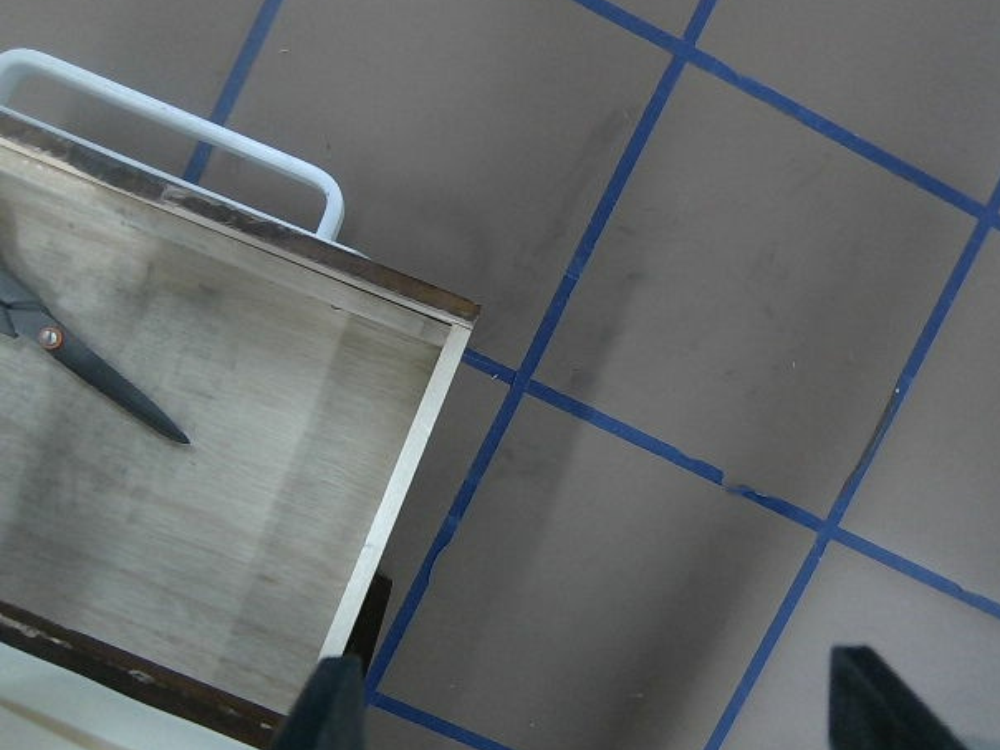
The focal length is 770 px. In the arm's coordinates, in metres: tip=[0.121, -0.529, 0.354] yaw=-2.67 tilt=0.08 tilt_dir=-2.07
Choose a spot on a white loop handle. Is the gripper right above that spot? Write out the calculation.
White loop handle: at (20, 63)
Where the gripper would land: (519, 447)
Gap right in the picture ≈ -0.228 m
Gap up in the picture ≈ 0.198 m
Picture right, in the arm's axes = (cos(yaw), sin(yaw)) = (cos(-2.67), sin(-2.67)) = (-0.891, -0.454)
Picture up, in the arm's axes = (-sin(yaw), cos(yaw)) = (0.454, -0.891)
Move = gap right · picture right + gap up · picture up = -0.228 · (-0.891, -0.454) + 0.198 · (0.454, -0.891) = (0.293, -0.073) m
New position = tip + move = (0.121, -0.529) + (0.293, -0.073) = (0.414, -0.602) m
Distance to move = √(0.293² + (-0.073)²) = 0.302 m
Lined up (within 0.02 m)? 0.302 ≥ 0.02, so no
